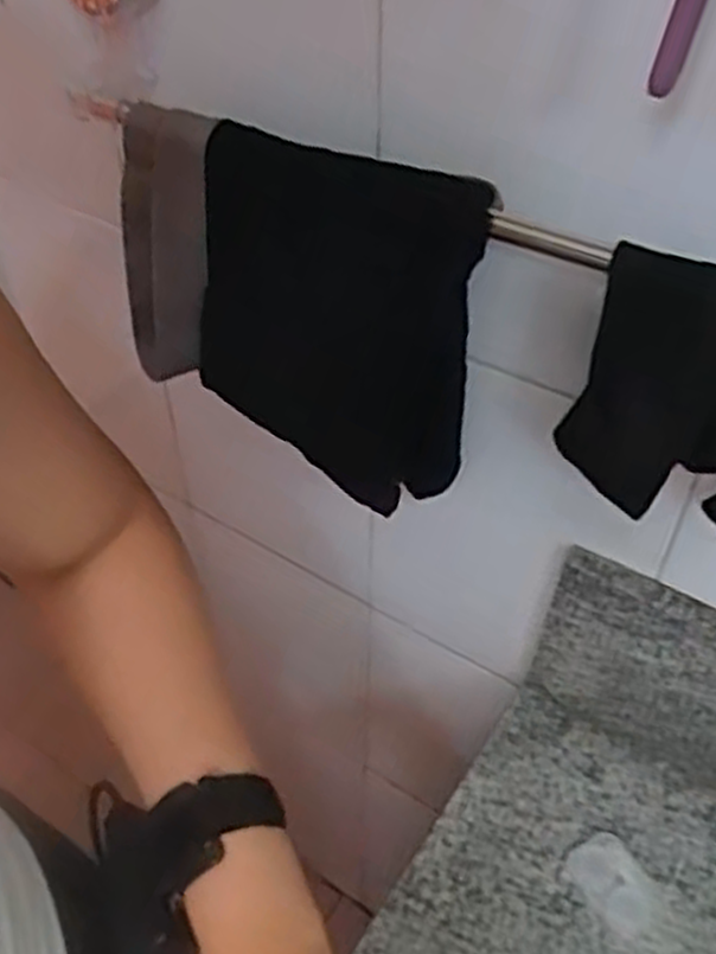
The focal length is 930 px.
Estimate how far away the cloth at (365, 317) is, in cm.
52.5
